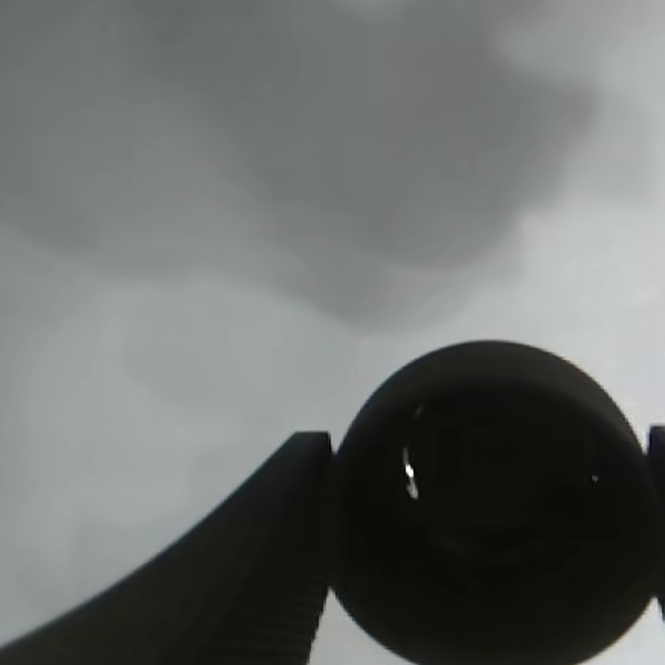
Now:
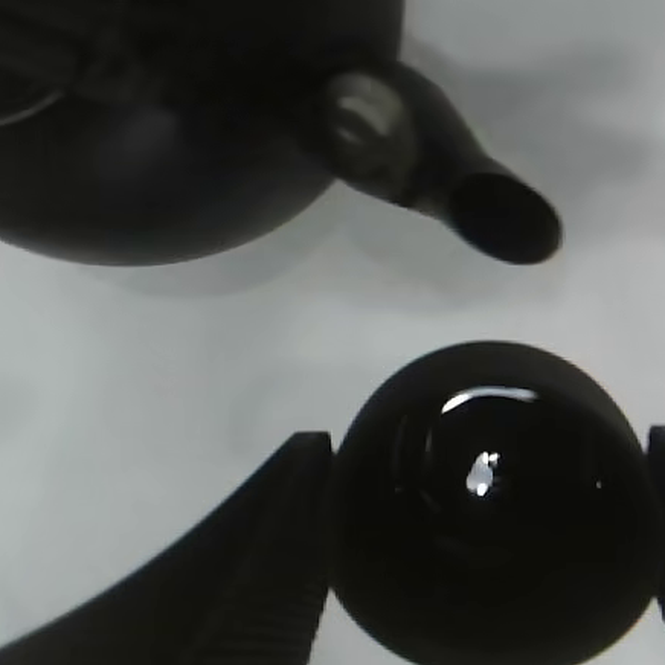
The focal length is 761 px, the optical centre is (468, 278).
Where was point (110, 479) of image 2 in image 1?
out of view
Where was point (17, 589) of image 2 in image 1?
out of view
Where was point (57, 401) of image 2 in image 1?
out of view
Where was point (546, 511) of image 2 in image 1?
moved
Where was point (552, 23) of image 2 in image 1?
out of view
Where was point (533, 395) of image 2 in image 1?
moved
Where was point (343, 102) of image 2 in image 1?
out of view
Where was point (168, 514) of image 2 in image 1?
out of view
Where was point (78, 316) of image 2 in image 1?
out of view
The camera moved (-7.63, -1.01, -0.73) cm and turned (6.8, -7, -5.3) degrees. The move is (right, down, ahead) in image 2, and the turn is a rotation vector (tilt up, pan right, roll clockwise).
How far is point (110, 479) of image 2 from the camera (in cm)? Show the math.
Same point in image 1: out of view, so can't triangulate
Depth ≈ 24.4 cm
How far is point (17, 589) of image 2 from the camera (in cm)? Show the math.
Same point in image 1: out of view, so can't triangulate
Depth ≈ 25.6 cm
